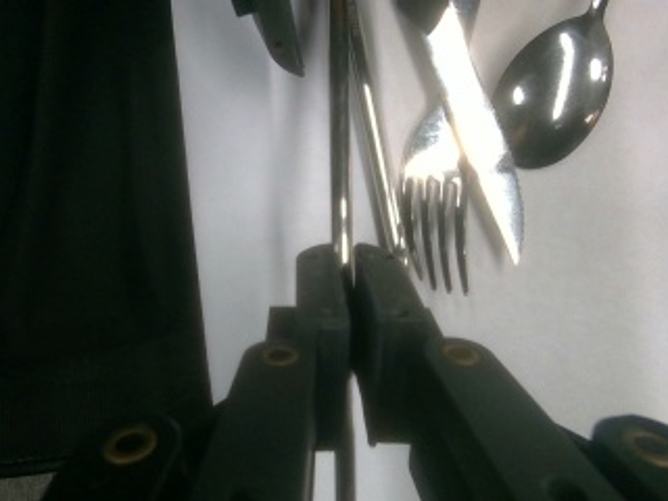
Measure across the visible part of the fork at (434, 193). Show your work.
Real size ≈ 6.3 cm
Opposite edges: (433, 288), (436, 108)
Apparent size = √((436 − 433)² + (288 − 108)²) = 180 px
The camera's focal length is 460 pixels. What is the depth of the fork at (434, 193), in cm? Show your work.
Depth = focal length × real size / apparent size = 460 × 6.3 / 180 = 16.1 cm
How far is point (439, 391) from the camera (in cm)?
6.4
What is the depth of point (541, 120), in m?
0.156
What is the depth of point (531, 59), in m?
0.154
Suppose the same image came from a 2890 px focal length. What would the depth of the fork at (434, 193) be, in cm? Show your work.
Depth = focal length × real size / apparent size = 2890 × 6.3 / 180 = 101.2 cm
